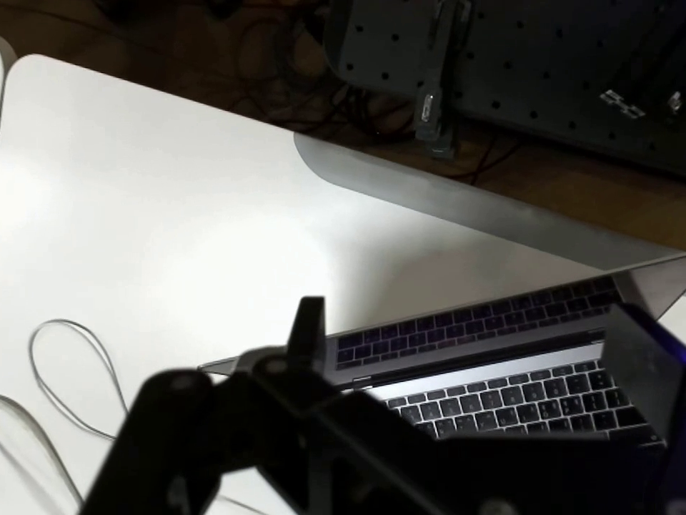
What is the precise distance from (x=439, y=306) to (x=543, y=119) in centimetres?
18.7

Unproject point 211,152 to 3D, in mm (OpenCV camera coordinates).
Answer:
(-128, -103, 523)

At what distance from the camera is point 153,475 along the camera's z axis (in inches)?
3.31

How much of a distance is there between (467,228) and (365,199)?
0.098 m

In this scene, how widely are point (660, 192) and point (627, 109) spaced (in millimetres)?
886

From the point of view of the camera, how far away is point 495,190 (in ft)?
3.911

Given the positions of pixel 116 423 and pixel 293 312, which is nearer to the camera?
pixel 293 312

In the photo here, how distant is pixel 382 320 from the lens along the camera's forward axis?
1.650 feet

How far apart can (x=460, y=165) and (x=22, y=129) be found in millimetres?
883

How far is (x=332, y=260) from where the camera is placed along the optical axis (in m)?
0.507

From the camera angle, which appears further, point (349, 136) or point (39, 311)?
point (349, 136)

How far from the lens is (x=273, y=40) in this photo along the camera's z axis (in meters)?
1.301

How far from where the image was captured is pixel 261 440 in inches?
4.56

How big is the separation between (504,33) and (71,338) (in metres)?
0.544

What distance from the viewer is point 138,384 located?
1.943ft

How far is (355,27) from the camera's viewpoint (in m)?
0.432

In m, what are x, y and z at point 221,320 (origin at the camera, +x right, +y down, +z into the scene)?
(-0.126, 0.065, 0.551)

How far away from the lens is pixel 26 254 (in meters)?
0.604

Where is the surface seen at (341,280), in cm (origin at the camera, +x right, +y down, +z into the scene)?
(-0.1, 2.2, 50.7)

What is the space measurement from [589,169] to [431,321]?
1.015 m

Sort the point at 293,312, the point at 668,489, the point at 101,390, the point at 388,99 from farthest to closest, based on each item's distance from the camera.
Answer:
the point at 388,99 → the point at 101,390 → the point at 293,312 → the point at 668,489

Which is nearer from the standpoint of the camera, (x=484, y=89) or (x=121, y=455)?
(x=121, y=455)

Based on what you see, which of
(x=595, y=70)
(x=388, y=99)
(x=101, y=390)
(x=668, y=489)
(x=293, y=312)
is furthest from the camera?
(x=388, y=99)
